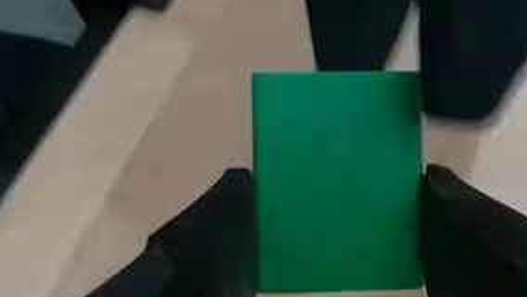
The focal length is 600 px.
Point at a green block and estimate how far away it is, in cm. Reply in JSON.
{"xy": [338, 123], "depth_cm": 10.4}
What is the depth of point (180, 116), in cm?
27.2
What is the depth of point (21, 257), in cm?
24.0
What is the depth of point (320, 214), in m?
0.103
